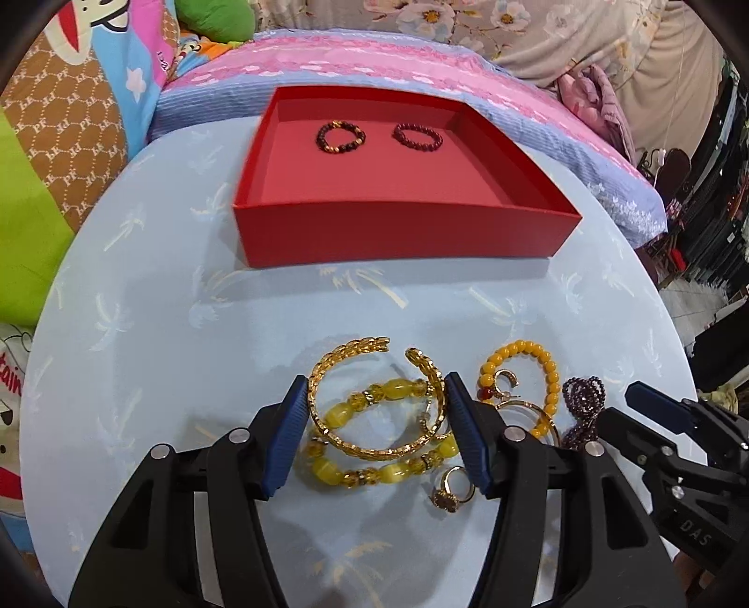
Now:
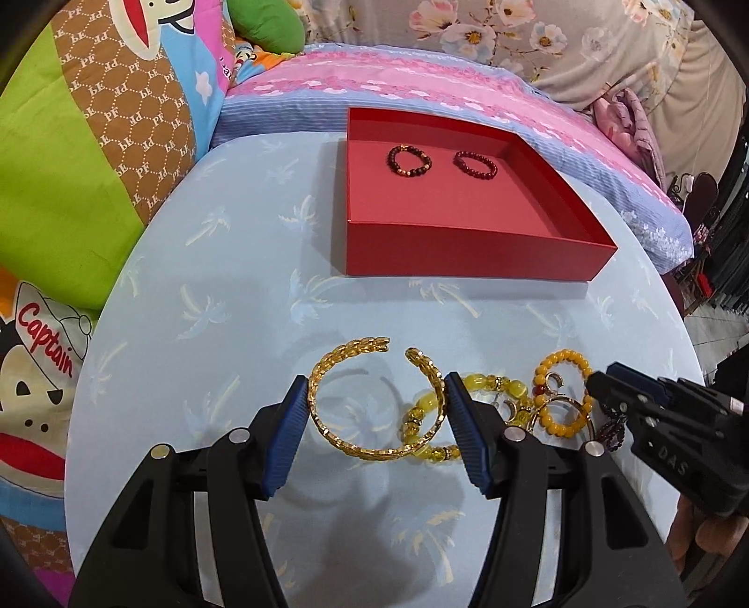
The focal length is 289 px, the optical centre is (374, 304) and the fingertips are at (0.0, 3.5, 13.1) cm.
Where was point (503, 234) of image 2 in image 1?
[443, 206]
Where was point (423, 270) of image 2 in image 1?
[343, 254]
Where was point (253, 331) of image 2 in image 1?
[153, 339]
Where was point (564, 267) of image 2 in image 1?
[519, 242]
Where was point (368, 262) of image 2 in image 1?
[271, 250]
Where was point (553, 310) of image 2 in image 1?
[505, 293]
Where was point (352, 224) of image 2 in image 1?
[241, 208]
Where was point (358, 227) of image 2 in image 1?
[250, 211]
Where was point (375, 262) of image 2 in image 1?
[281, 250]
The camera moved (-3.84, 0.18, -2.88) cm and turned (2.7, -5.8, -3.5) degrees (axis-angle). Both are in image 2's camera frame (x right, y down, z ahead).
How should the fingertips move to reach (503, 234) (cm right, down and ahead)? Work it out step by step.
Match in image 1: (443, 206)
Lens distortion: too large to triangulate
Depth by eye: about 17.4 cm
Right of the camera: about 8.5 cm
Down from the camera: about -4.6 cm
Offset = (right, down, depth) - fingertips = (8.5, -4.6, 17.4) - (0.0, 3.5, 13.1) = (8.5, -8.1, 4.3) cm
Is that point where the fingertips would close? no
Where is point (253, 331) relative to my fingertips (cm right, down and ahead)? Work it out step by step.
Match in image 1: (153, 339)
Lens distortion: too large to triangulate
Depth by eye: about 17.0 cm
Right of the camera: about -7.7 cm
Down from the camera: about 1.8 cm
Offset = (right, down, depth) - fingertips = (-7.7, 1.8, 17.0) - (0.0, 3.5, 13.1) = (-7.7, -1.7, 3.9) cm
Is that point where the fingertips would close? no
